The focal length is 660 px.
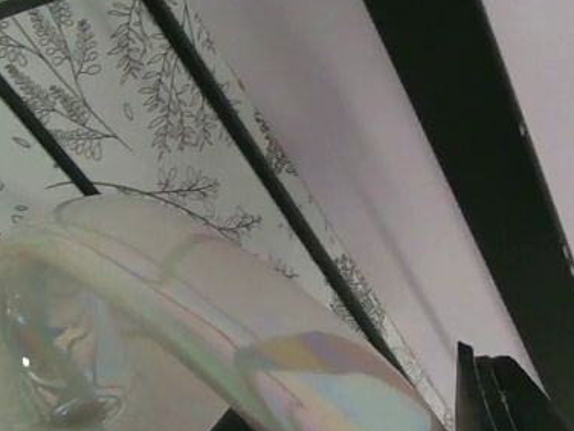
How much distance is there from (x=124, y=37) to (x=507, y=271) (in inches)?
6.26

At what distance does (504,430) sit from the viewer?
7.2cm

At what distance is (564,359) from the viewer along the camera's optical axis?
116mm

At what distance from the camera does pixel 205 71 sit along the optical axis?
243mm

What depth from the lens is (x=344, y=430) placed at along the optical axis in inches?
2.64

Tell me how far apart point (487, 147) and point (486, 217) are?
0.014 m

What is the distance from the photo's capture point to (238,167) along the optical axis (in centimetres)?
25.8

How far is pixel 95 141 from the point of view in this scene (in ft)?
0.699

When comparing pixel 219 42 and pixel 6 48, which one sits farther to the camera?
pixel 219 42

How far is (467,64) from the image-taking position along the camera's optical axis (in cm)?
7.9

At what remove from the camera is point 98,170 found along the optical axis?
0.214 metres

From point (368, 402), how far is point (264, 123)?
20.7cm

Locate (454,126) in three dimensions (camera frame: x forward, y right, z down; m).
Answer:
(0.087, 0.023, -0.012)

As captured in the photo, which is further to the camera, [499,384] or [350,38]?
[350,38]

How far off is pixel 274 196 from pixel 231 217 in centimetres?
2.5

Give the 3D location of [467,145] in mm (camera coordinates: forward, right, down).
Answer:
(89, 25, -10)

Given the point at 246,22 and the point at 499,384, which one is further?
the point at 246,22
